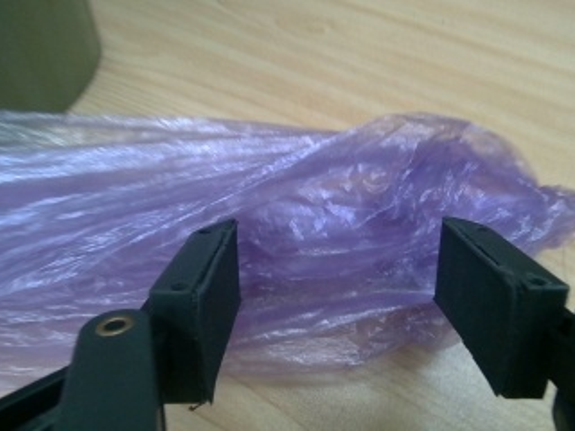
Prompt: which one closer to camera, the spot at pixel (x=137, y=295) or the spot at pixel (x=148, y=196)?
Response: the spot at pixel (x=137, y=295)

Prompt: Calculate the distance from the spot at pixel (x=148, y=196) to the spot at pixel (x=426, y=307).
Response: Straight line: 87 millimeters.

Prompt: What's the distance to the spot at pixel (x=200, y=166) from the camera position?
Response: Approximately 138 millimeters.

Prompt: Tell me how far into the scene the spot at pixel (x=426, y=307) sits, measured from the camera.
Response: Its depth is about 97 millimeters.

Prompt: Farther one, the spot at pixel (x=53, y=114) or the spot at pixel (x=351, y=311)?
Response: My answer is the spot at pixel (x=53, y=114).

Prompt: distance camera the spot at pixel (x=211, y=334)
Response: Close to 70 millimeters.

